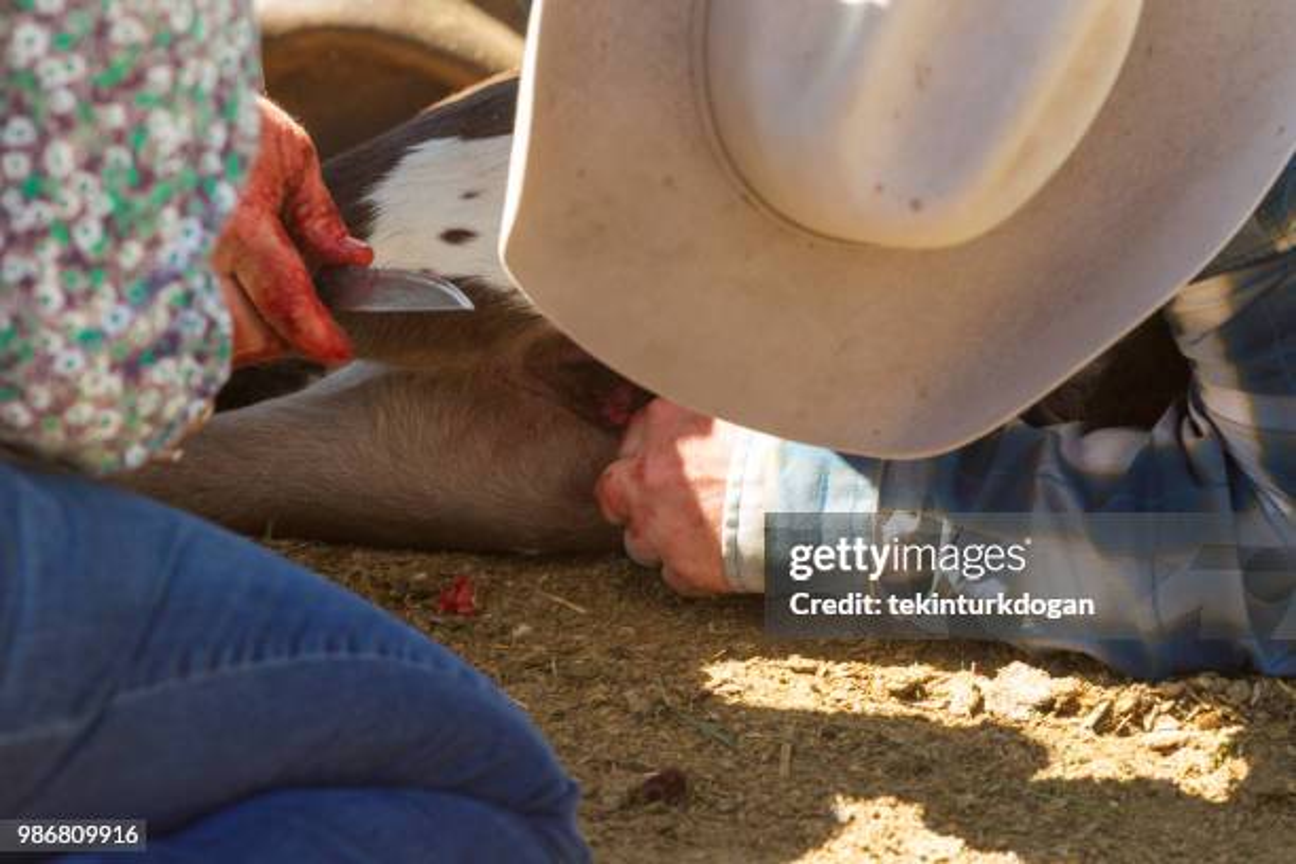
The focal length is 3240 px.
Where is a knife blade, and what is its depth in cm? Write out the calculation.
Location: (388, 291)
Opposite edges: (316, 284), (471, 301)
Size in pixels = sqrt((471 - 316)**2 + (301 - 284)**2) = 156 px
Real size ~ 8.5 cm
Distance from the camera = focal length * real size / size in pixels = 3240 * 8.5 / 156 = 176.5 cm
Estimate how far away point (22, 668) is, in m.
1.353
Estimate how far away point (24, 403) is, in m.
1.373
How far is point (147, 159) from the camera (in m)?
1.376
